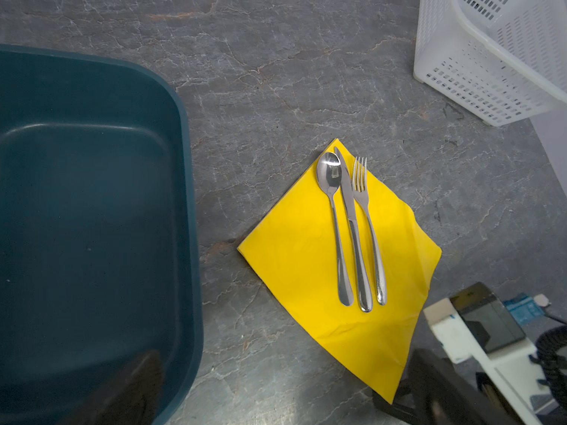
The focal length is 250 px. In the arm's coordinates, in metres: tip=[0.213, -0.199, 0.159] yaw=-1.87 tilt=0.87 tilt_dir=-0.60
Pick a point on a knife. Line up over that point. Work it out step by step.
Knife: pixel (347, 190)
Spot straight below the gripper: (221, 341)
Error right in the image ≈ 0.139 m
Error up in the image ≈ 0.156 m
Image right, in the arm's axes = (cos(yaw), sin(yaw)) = (cos(-1.87), sin(-1.87)) = (-0.295, -0.956)
Image up, in the arm's axes = (-sin(yaw), cos(yaw)) = (0.956, -0.295)
Move = error right × image right + error up × image up = 0.139 × (-0.295, -0.956) + 0.156 × (0.956, -0.295) = (0.108, -0.179) m
Goal = tip + move = (0.213, -0.199) + (0.108, -0.179) = (0.321, -0.378) m
Distance to move = √(0.108² + (-0.179)²) = 0.209 m
Lined up before moving (within 0.02 m)? 0.209 ≥ 0.02, so no
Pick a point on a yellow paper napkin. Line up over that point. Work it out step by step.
Yellow paper napkin: pixel (289, 246)
Spot straight below the gripper: (221, 341)
Error right in the image ≈ 0.063 m
Error up in the image ≈ 0.084 m
Image right, in the arm's axes = (cos(yaw), sin(yaw)) = (cos(-1.87), sin(-1.87)) = (-0.295, -0.956)
Image up, in the arm's axes = (-sin(yaw), cos(yaw)) = (0.956, -0.295)
Move = error right × image right + error up × image up = 0.063 × (-0.295, -0.956) + 0.084 × (0.956, -0.295) = (0.062, -0.085) m
Goal = tip + move = (0.213, -0.199) + (0.062, -0.085) = (0.275, -0.284) m
Distance to move = √(0.062² + (-0.085)²) = 0.105 m
Lined up before moving (within 0.02 m)? 0.105 ≥ 0.02, so no
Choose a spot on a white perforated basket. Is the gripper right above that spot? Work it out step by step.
White perforated basket: pixel (497, 53)
Spot straight below the gripper: (221, 341)
Error right in the image ≈ 0.310 m
Error up in the image ≈ 0.315 m
Image right, in the arm's axes = (cos(yaw), sin(yaw)) = (cos(-1.87), sin(-1.87)) = (-0.295, -0.956)
Image up, in the arm's axes = (-sin(yaw), cos(yaw)) = (0.956, -0.295)
Move = error right × image right + error up × image up = 0.310 × (-0.295, -0.956) + 0.315 × (0.956, -0.295) = (0.210, -0.389) m
Goal = tip + move = (0.213, -0.199) + (0.210, -0.389) = (0.423, -0.588) m
Distance to move = √(0.210² + (-0.389)²) = 0.442 m
Lined up (within 0.02 m)? 0.442 ≥ 0.02, so no
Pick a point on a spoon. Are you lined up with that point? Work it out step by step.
Spoon: pixel (329, 162)
Spot straight below the gripper: (221, 341)
Error right in the image ≈ 0.110 m
Error up in the image ≈ 0.180 m
Image right, in the arm's axes = (cos(yaw), sin(yaw)) = (cos(-1.87), sin(-1.87)) = (-0.295, -0.956)
Image up, in the arm's axes = (-sin(yaw), cos(yaw)) = (0.956, -0.295)
Move = error right × image right + error up × image up = 0.110 × (-0.295, -0.956) + 0.180 × (0.956, -0.295) = (0.140, -0.158) m
Goal = tip + move = (0.213, -0.199) + (0.140, -0.158) = (0.353, -0.357) m
Distance to move = √(0.140² + (-0.158)²) = 0.211 m
Lined up (within 0.02 m)? 0.211 ≥ 0.02, so no
